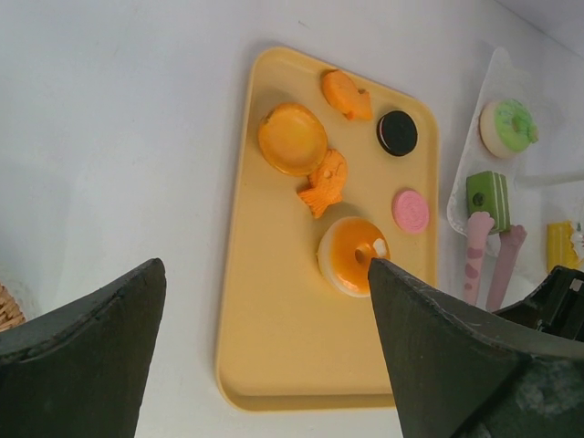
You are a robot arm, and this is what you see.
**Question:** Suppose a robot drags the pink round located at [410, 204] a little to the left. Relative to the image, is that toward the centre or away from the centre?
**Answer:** toward the centre

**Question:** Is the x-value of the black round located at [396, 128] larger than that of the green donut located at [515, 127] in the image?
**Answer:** no

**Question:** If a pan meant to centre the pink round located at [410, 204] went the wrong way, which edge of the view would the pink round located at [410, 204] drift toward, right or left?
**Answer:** right

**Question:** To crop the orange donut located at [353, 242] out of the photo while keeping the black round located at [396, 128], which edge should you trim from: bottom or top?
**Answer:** bottom

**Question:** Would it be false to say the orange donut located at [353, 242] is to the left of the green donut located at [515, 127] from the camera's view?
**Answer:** no

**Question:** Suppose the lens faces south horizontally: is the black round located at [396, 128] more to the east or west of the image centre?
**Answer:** west

